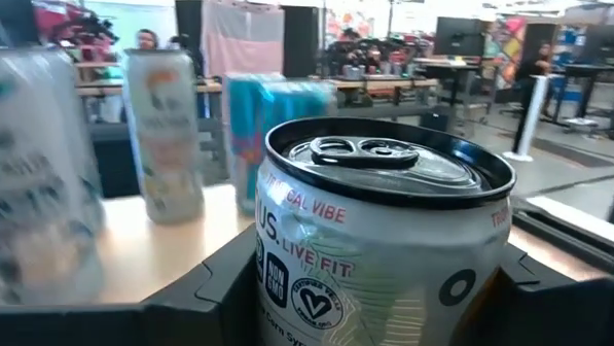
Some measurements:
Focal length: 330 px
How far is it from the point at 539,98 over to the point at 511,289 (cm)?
475.7 centimeters
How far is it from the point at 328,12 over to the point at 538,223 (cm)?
466.0 centimeters
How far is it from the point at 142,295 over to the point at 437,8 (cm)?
566.4 centimeters
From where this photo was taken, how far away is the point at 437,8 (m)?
4.811 meters
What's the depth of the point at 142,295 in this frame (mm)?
62 millimeters
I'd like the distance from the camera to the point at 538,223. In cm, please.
61.3 centimeters
